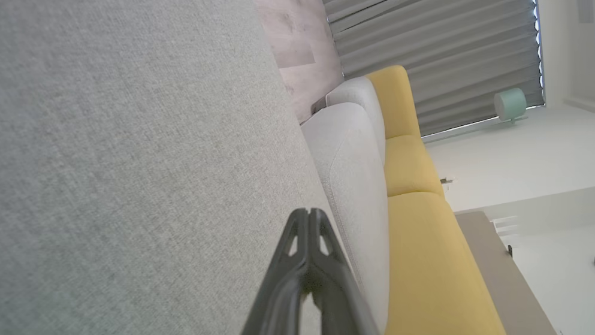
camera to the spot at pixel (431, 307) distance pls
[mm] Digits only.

866

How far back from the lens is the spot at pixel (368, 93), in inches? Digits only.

83.1

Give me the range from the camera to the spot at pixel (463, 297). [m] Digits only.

0.876

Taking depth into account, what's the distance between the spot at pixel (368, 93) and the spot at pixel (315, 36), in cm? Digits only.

74.5

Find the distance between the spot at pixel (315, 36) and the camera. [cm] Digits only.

247.6

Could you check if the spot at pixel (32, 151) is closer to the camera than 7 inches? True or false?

true

